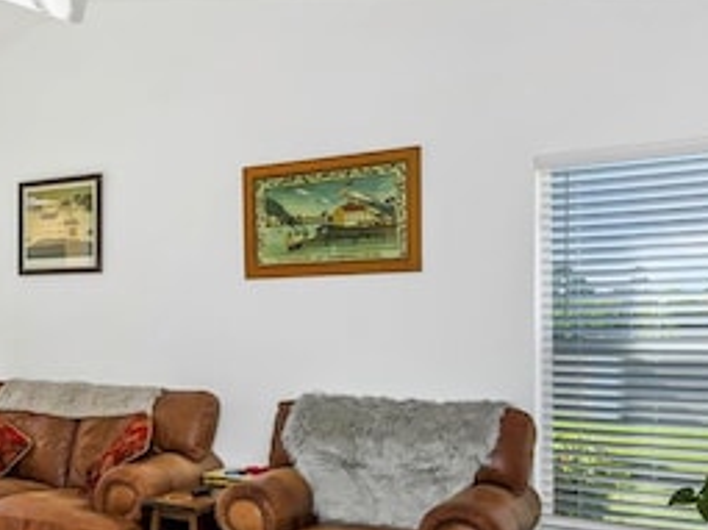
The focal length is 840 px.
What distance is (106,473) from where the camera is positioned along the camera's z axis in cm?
360

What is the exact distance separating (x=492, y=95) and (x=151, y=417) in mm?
2183

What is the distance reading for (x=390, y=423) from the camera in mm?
3585

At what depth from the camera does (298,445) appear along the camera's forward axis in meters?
3.62

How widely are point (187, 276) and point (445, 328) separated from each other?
140cm

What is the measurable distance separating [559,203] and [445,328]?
70cm

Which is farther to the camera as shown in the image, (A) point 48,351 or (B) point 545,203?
(A) point 48,351

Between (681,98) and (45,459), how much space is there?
3.29 m

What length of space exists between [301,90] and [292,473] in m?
1.89

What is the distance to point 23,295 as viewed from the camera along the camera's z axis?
4.84m

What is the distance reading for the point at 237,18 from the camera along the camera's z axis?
4441 mm

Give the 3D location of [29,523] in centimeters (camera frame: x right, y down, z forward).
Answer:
(-144, 115, 345)

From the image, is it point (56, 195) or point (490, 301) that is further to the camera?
point (56, 195)

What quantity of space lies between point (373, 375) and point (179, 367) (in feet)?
3.56

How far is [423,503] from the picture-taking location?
338cm

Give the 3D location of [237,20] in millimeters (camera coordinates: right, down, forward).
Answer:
(-625, -1244, 4440)

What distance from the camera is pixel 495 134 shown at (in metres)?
3.94

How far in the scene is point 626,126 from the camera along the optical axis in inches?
149

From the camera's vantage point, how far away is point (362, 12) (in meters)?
4.18

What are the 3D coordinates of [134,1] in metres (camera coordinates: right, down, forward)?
(-1.22, -1.45, 4.65)

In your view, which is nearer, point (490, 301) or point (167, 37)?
point (490, 301)
